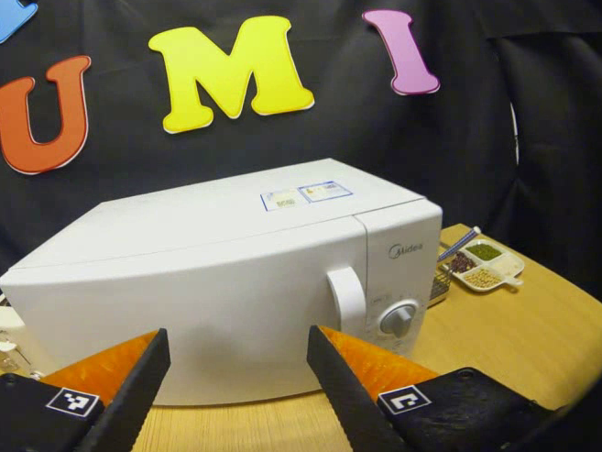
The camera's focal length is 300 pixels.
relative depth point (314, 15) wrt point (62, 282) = 40.4 cm
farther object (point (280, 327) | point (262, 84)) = Point (262, 84)
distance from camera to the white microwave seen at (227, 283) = 19.2 cm
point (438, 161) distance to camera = 72.9 cm
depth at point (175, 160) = 57.3 cm
